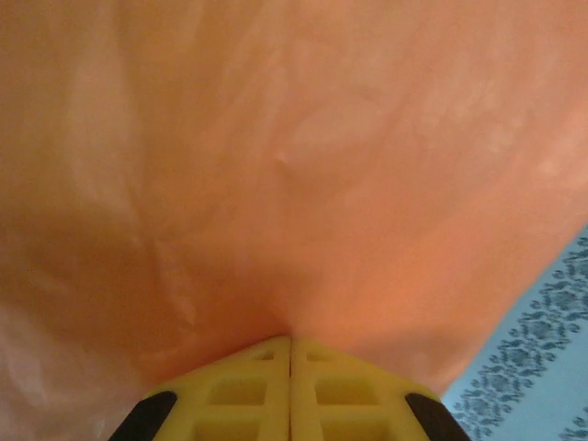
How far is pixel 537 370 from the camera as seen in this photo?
57.8cm

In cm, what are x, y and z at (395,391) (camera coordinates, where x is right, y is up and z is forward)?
(2.0, -3.1, 6.6)

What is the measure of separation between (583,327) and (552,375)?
92 mm

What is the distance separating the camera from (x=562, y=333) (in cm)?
55.5

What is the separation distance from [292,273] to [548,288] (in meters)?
0.637

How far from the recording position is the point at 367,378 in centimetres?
7.1

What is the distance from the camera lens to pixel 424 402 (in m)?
0.062

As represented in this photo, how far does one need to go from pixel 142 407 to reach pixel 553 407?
722mm

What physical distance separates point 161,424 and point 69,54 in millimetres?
57

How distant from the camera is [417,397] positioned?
6.4 centimetres

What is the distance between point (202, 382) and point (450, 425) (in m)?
0.044

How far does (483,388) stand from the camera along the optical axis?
63.1cm

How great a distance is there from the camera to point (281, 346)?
0.084 metres

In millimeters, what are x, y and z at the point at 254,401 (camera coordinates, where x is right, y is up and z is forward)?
(-7, -36, 72)

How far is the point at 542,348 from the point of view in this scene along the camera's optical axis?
1.877 feet

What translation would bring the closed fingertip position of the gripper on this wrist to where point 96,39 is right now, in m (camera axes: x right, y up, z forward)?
(-0.028, 0.061, -0.043)

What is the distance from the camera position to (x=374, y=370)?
0.073 meters

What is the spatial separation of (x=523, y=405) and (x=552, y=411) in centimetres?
3.9

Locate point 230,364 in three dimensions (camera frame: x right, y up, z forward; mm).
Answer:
(-12, -30, 76)
